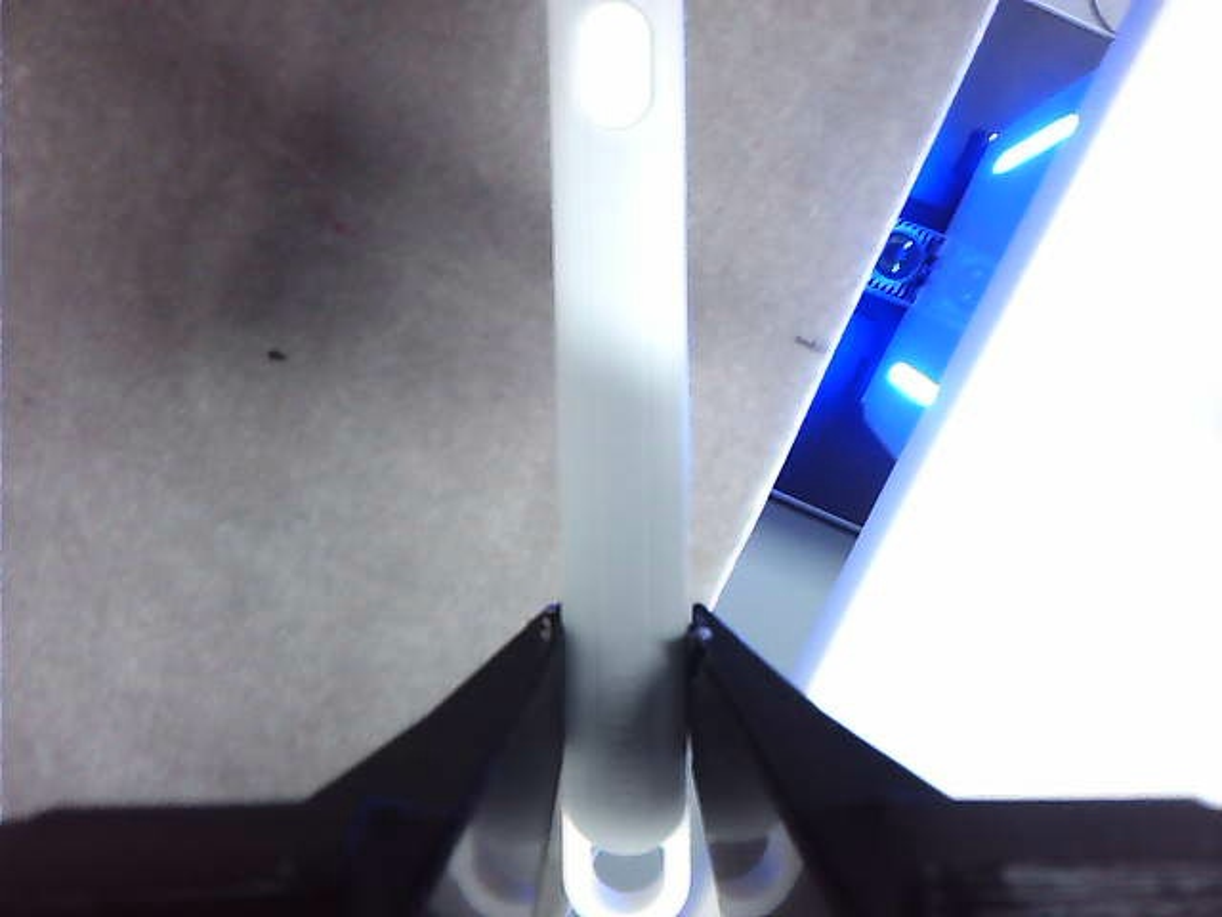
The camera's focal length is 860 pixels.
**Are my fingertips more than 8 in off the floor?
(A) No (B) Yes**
(A) No

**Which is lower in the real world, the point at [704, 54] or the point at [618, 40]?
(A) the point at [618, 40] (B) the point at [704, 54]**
(B) the point at [704, 54]

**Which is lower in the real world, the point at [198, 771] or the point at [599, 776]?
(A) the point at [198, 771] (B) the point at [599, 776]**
(A) the point at [198, 771]

